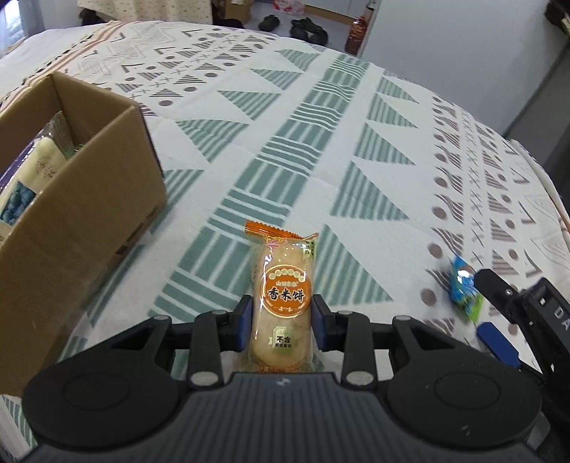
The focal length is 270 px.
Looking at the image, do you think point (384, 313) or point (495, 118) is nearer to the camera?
point (384, 313)

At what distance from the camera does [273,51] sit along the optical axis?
0.358 m

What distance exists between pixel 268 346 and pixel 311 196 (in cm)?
13.3

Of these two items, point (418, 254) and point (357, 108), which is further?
point (357, 108)

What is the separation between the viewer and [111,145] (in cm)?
10.5

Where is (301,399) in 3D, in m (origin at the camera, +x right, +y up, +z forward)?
(0.004, -0.037, 0.053)

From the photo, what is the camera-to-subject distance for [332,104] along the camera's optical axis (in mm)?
294

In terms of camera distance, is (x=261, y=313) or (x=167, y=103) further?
(x=167, y=103)

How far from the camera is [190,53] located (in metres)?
0.344

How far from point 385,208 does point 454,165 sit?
145mm

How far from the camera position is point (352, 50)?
1.341m

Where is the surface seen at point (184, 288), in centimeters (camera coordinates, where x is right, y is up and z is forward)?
(-6.5, -3.4, 16.6)

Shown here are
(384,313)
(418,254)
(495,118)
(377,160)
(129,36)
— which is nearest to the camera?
(384,313)

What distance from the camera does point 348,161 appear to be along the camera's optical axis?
0.245 metres

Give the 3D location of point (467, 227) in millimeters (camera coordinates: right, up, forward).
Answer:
(193, 10, 229)

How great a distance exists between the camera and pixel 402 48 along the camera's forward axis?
969 mm

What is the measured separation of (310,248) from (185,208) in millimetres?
105

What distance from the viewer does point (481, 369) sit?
0.169 ft

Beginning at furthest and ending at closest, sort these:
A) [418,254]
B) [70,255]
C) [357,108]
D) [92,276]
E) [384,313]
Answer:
[357,108] > [418,254] > [384,313] > [92,276] > [70,255]

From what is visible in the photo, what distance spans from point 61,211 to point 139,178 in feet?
0.174

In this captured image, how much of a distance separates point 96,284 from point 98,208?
0.063 meters

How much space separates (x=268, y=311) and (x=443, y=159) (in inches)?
11.11

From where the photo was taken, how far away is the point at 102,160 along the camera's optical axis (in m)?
0.104
